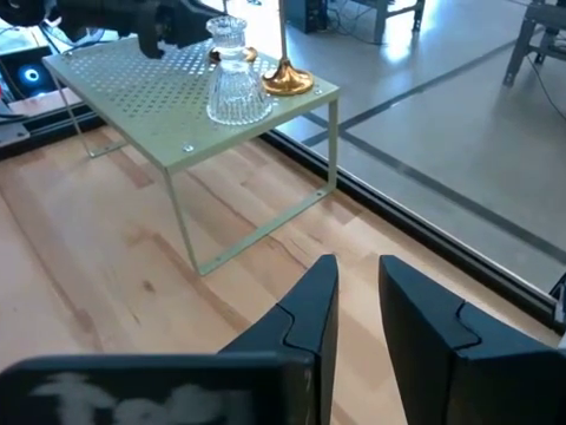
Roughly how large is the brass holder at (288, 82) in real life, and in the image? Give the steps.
Real span: about 4.8 cm
Edge pixels: (270, 71), (304, 93)
Span in the image = sqrt((304 - 270)^2 + (93 - 71)^2) = 40 px
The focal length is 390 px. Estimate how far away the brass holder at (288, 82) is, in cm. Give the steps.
Distance from the camera = focal length * real span / span in the image = 390 * 4.8 / 40 = 46.8 cm
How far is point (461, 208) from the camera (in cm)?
178.6
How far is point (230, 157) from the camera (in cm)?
60.8
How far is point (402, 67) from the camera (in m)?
2.93
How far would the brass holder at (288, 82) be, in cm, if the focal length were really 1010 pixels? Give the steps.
Distance from the camera = focal length * real span / span in the image = 1010 * 4.8 / 40 = 121.2 cm
